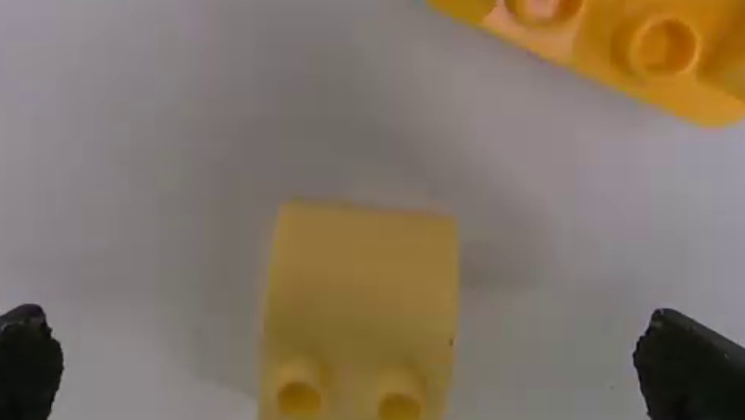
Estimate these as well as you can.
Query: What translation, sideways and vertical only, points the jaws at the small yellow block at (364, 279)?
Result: right: 0.1 inches, up: 0.4 inches
